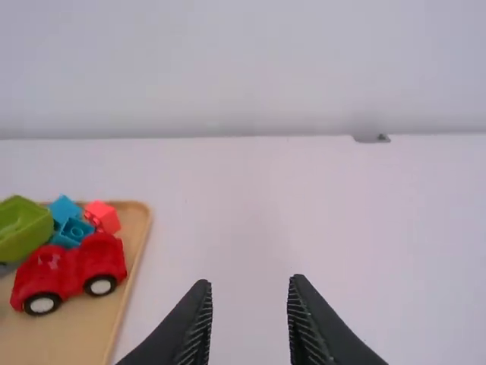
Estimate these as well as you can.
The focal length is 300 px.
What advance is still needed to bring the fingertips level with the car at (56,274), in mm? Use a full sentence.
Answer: Measured along the approach axis, the fingertips are short of the car at (56,274) by 135 mm.
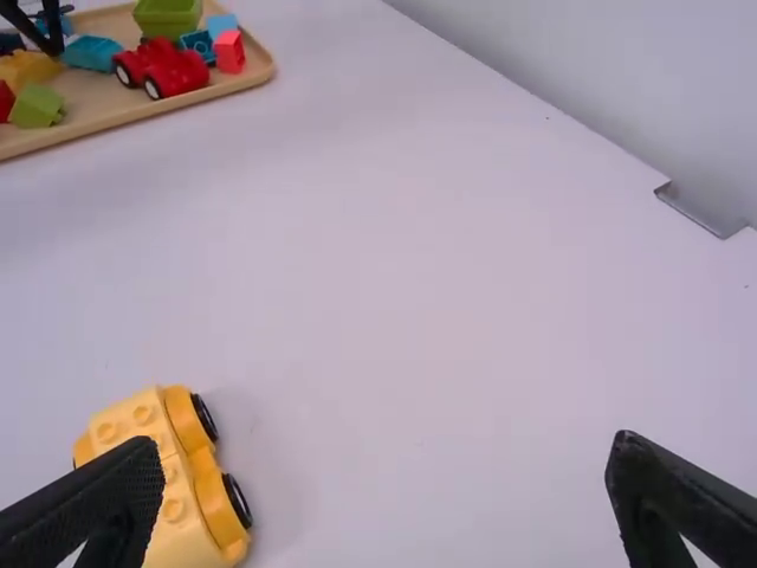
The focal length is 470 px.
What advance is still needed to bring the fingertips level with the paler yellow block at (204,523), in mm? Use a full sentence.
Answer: Measured along the approach axis, the fingertips are short of the paler yellow block at (204,523) by 58 mm.
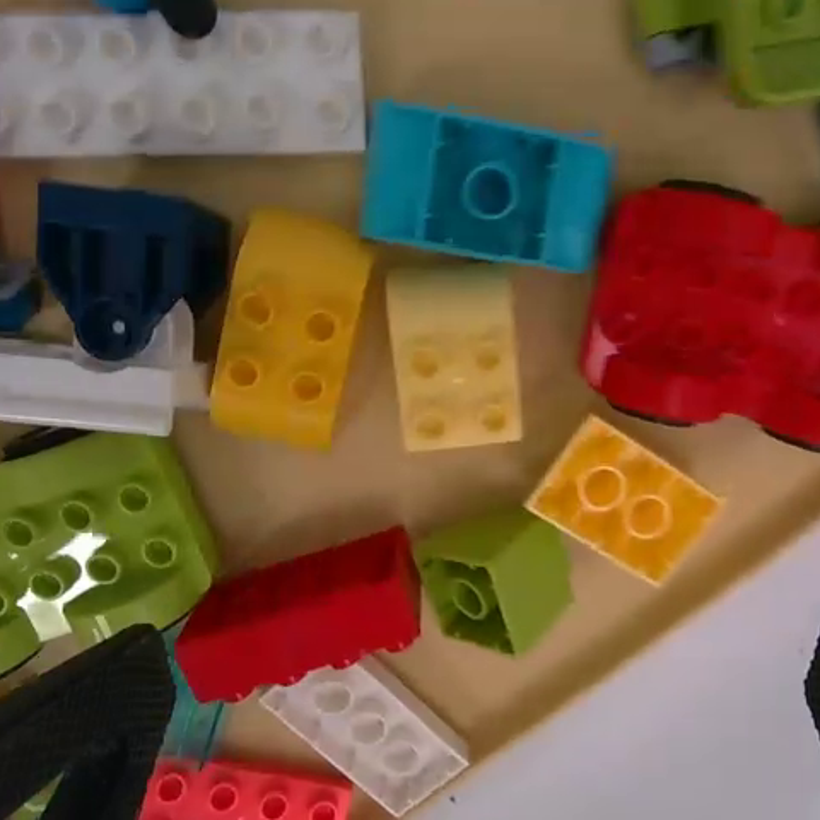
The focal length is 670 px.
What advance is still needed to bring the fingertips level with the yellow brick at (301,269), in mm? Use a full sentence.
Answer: Measured along the approach axis, the fingertips are short of the yellow brick at (301,269) by 97 mm.
